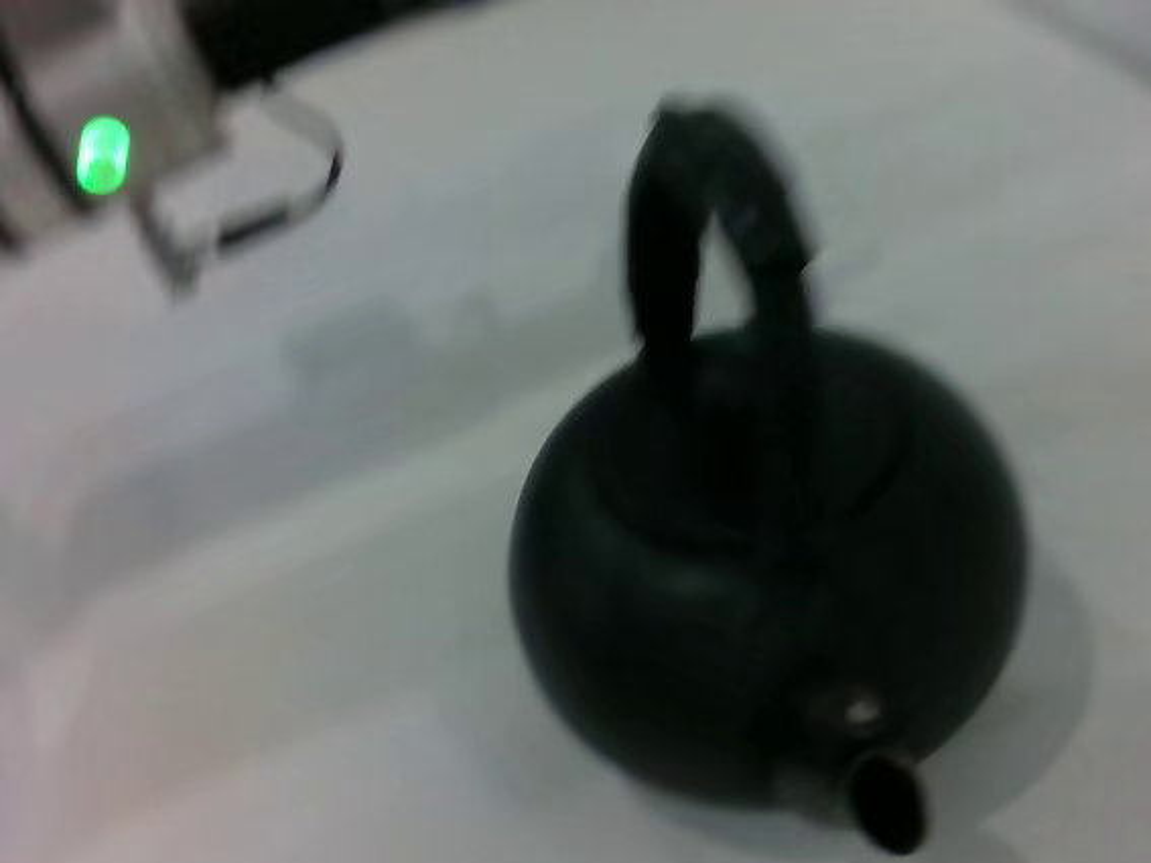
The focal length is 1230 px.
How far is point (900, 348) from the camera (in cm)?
40.9
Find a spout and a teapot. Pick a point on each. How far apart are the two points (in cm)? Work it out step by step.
Spout: pixel (873, 794), depth ≈ 23.2 cm
Teapot: pixel (764, 608), depth ≈ 25.2 cm
Difference across the image ≈ 3.8 cm
Depth difference = 25.2 - 23.2 = 2.0 cm
Distance = √(difference across the image² + depth difference²) = √(3.8² + 2.0²) = 4.3 cm
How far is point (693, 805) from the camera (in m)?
0.306
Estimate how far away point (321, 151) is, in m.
0.587
